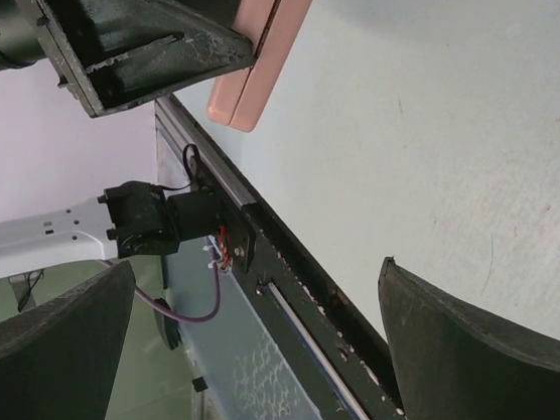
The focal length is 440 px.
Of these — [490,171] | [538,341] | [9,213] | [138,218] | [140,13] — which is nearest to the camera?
[538,341]

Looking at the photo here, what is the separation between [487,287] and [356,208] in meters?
0.117

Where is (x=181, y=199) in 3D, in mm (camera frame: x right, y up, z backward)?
(-127, 13, -557)

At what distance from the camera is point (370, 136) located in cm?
30.9

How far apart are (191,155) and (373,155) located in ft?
1.259

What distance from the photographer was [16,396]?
0.073 metres

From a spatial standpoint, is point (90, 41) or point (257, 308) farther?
point (257, 308)

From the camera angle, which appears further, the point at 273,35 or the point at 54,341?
the point at 273,35

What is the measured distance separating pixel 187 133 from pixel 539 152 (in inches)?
20.87

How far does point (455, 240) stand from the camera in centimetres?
26.2

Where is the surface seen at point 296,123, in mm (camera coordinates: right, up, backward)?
(14, 77, -390)

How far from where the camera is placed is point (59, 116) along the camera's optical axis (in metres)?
0.720

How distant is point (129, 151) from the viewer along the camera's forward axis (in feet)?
2.706

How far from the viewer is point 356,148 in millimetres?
324

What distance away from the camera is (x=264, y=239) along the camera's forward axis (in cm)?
48.6

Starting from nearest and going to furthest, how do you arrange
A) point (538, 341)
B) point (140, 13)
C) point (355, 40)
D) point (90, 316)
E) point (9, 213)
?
1. point (538, 341)
2. point (90, 316)
3. point (140, 13)
4. point (355, 40)
5. point (9, 213)

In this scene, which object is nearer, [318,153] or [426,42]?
[426,42]

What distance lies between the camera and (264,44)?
214 millimetres

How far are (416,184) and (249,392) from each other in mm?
493

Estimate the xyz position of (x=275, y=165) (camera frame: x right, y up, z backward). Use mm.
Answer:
(-5, 44, -438)

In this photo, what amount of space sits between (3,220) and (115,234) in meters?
0.428

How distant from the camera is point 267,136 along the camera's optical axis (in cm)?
44.4

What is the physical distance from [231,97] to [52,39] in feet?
0.289
